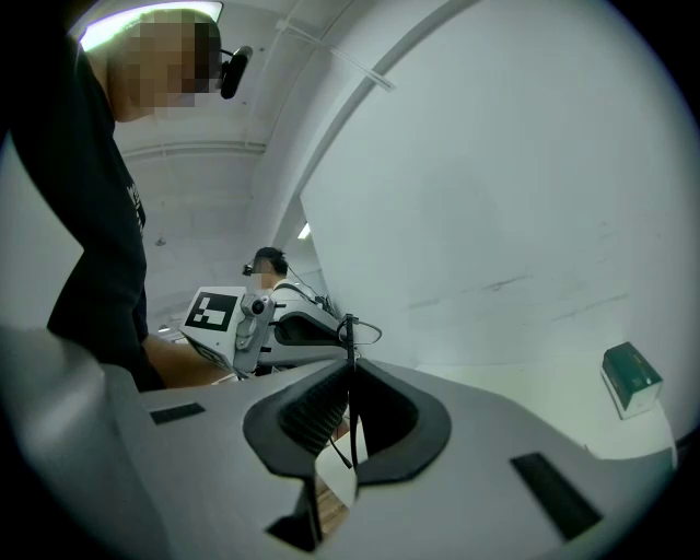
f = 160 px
Query: What's the distance to the surface at x=216, y=305 from the camera position? Round it.
Result: About 17 centimeters.
Query: what is the distance from camera to the surface at x=366, y=234 minus the distance to the surface at x=289, y=326
Round it.
Result: About 61 centimeters.
Query: What's the camera's distance to the surface at x=498, y=206? Round it.
Result: About 38 centimeters.
